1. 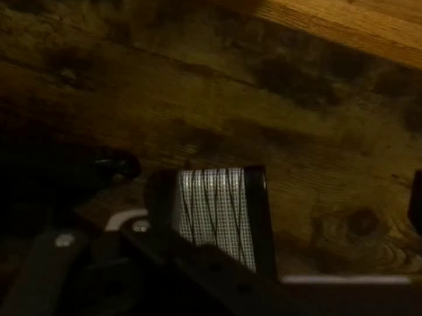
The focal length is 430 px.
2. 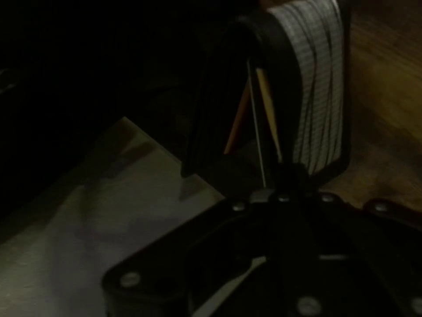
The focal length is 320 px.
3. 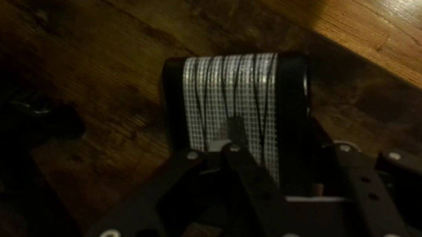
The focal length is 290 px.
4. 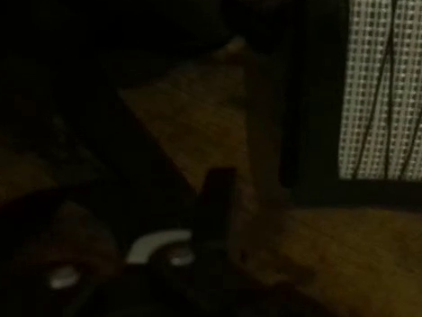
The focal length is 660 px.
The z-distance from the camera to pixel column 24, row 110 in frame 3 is 189 millimetres.
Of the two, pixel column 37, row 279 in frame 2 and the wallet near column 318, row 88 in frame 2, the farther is pixel column 37, row 279 in frame 2.
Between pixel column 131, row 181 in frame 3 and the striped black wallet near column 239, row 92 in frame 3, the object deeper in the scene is pixel column 131, row 181 in frame 3.
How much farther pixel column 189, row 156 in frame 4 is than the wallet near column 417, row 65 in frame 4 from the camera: 62 millimetres.
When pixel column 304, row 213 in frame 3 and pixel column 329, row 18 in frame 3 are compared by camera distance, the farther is pixel column 329, row 18 in frame 3.
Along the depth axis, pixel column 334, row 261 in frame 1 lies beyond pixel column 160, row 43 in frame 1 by 50 millimetres.
